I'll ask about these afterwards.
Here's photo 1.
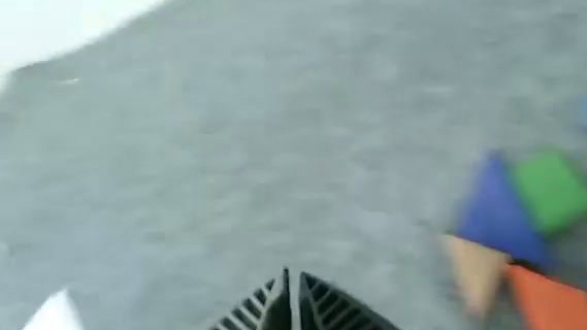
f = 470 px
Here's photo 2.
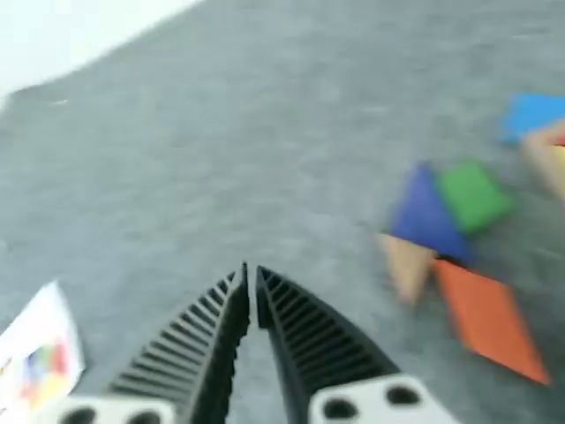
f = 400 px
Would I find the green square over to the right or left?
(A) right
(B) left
A
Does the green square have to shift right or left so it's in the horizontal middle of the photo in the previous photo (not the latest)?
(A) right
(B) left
B
